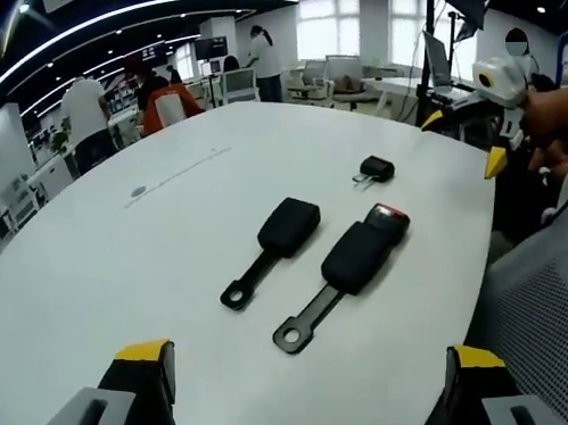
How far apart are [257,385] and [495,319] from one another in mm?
233

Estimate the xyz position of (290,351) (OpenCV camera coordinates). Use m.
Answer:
(0.004, 0.111, 0.170)

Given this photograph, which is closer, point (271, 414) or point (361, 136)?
point (271, 414)

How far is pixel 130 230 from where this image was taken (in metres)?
0.33

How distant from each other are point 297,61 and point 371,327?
16.016 feet

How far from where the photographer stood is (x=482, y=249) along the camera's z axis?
0.736ft

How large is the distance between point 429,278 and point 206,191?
348mm

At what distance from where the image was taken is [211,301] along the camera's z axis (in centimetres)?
21.8

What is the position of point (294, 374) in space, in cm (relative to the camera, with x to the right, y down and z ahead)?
(0.5, 12.4, 15.5)

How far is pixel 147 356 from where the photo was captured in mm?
74

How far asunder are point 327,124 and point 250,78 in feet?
7.59

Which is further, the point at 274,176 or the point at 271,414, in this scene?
the point at 274,176

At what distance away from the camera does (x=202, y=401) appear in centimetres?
13.7

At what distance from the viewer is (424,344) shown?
15.5cm

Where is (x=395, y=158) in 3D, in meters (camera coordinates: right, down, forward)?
(0.215, -0.109, 0.426)

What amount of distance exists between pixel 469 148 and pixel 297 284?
1.884ft

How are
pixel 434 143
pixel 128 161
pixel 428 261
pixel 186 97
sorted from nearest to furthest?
pixel 428 261 → pixel 434 143 → pixel 128 161 → pixel 186 97

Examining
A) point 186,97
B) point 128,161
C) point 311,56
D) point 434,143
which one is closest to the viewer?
point 434,143

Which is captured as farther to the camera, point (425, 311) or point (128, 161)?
point (128, 161)

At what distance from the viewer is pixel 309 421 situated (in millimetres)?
122

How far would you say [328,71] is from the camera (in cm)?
255.2

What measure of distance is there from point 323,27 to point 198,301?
187.66 inches

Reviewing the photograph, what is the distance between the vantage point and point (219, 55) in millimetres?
2798
